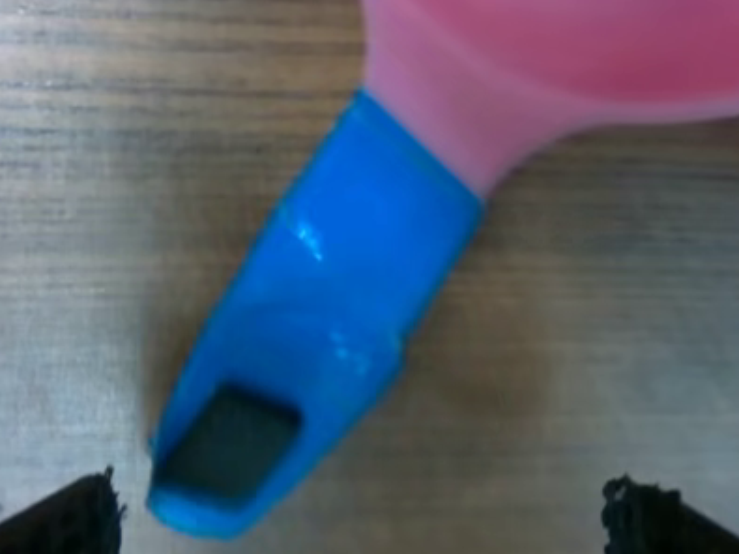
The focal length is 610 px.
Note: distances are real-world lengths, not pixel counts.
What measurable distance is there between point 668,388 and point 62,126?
0.356 feet

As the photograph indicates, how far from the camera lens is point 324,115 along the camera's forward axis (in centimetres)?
8.8

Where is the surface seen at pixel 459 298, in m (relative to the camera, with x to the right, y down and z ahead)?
(0.015, 0.004, 0.100)

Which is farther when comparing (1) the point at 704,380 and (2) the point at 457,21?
(1) the point at 704,380

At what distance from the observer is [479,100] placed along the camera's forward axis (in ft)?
0.262

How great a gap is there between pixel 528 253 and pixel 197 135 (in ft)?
0.176

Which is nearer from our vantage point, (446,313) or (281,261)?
(281,261)

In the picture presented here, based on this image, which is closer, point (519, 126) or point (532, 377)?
point (519, 126)

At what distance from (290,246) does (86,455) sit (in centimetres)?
6.2

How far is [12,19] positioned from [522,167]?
0.241ft

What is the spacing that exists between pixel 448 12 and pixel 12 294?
77 millimetres

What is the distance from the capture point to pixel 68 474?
10.9cm

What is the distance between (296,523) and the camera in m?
0.116

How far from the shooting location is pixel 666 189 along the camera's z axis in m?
0.095

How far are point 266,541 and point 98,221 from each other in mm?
69

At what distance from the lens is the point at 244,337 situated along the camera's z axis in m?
0.081

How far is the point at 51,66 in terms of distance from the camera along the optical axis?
3.30 inches

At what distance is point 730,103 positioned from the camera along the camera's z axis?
3.54 inches

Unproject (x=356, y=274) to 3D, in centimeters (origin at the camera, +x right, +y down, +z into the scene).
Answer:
(-0.2, 0.0, 7.8)

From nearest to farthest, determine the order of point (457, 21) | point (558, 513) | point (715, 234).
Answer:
point (457, 21), point (715, 234), point (558, 513)

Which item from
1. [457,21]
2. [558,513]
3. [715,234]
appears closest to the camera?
[457,21]

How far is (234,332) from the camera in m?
0.081

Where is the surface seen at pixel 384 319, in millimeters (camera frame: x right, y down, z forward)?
(2, 6, 80)
